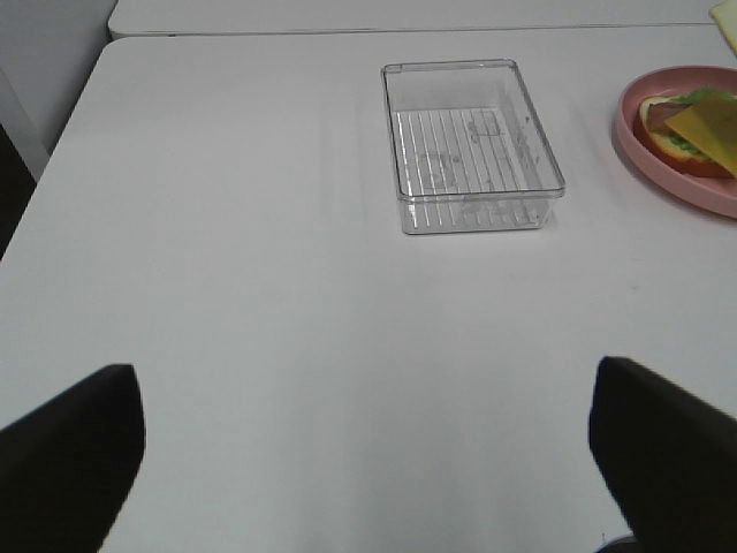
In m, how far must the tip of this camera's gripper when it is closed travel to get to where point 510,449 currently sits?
0.27

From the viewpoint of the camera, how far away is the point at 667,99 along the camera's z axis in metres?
0.56

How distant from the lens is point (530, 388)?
389mm

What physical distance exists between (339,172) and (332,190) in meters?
0.03

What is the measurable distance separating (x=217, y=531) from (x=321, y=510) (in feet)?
0.20

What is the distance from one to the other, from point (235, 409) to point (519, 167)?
33.4cm

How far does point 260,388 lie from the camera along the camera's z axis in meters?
0.39

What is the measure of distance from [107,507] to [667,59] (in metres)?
0.73

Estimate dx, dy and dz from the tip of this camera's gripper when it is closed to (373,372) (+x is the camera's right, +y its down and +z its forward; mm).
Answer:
(5, 53, 276)

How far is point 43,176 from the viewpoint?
52.7 cm

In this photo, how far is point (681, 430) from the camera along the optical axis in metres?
0.09

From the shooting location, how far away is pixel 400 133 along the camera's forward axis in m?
0.57

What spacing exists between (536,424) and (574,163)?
273 mm

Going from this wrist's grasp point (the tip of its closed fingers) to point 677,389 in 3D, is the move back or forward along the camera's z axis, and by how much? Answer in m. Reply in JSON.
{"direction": "back", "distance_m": 0.019}

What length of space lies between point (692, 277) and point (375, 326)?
0.837ft

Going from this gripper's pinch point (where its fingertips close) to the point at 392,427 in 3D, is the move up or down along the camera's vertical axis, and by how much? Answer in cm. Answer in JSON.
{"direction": "down", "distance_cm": 8.3}

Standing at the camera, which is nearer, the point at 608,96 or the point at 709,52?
the point at 608,96

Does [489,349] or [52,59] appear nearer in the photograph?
[489,349]

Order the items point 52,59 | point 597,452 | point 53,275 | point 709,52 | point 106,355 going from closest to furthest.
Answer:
point 597,452 → point 106,355 → point 53,275 → point 52,59 → point 709,52

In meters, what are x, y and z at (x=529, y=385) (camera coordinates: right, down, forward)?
(0.111, 0.092, 0.390)

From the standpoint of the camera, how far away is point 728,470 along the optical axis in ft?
0.26

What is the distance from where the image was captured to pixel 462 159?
0.55 m

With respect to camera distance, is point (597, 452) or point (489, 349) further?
point (489, 349)

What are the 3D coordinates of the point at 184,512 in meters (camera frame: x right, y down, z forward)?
(-0.106, 0.153, 0.337)

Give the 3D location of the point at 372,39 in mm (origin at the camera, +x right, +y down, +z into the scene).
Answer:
(8, -253, 685)

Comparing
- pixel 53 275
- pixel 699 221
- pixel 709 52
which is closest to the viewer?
pixel 53 275

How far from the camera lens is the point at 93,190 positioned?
1.688 ft
